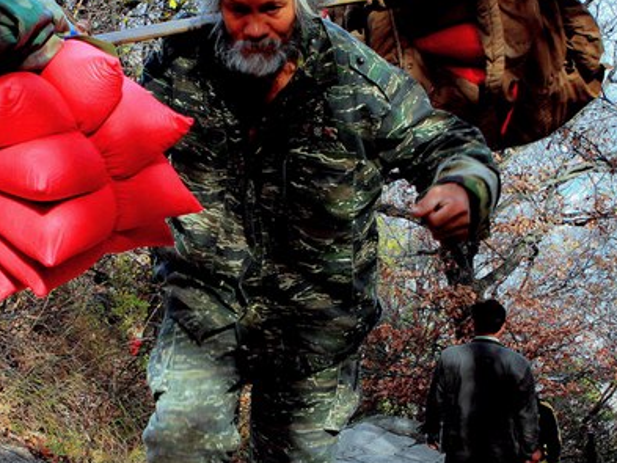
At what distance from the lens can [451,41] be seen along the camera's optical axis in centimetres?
365

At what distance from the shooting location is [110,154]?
262cm

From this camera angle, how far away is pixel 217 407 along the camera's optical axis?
3.03m

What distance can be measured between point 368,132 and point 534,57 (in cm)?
97

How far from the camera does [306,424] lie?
10.1ft

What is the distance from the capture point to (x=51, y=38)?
254 cm

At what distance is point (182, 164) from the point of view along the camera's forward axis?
120 inches

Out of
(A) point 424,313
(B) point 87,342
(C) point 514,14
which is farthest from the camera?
(A) point 424,313

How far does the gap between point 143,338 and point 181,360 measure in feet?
17.4

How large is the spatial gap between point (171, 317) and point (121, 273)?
563 cm

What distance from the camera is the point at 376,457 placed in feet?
37.3

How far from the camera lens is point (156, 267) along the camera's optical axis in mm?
3230

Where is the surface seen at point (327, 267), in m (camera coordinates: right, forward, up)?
(0.06, 3.03, -0.11)

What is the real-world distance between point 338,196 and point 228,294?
1.47ft

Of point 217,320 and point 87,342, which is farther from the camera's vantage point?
point 87,342

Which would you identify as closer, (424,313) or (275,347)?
(275,347)

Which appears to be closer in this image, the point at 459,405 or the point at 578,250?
the point at 459,405

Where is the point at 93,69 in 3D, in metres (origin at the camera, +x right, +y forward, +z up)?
(-0.55, 2.53, 0.41)

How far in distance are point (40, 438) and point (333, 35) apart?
174 inches

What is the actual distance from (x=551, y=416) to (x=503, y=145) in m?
3.49

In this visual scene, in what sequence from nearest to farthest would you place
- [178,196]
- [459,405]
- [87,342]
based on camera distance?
1. [178,196]
2. [459,405]
3. [87,342]

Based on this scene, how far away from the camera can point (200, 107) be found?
3.00 meters

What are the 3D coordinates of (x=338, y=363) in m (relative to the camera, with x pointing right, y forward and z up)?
(0.09, 3.11, -0.41)
